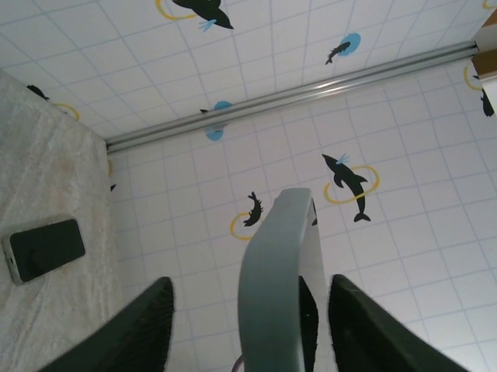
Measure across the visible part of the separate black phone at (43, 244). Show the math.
Physical size ≈ 6.8 cm
Edges: (38, 227), (50, 270)
Size in the image = sqrt((50 - 38)^2 + (270 - 227)^2) = 45 px
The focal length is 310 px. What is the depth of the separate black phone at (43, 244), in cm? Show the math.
Depth = focal length * physical size / size in the image = 310 * 6.8 / 45 = 46.8 cm
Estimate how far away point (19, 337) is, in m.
0.393
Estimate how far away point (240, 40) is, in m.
0.568
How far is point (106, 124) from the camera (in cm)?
73.0
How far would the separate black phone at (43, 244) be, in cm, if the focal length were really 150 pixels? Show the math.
Depth = focal length * physical size / size in the image = 150 * 6.8 / 45 = 22.7 cm
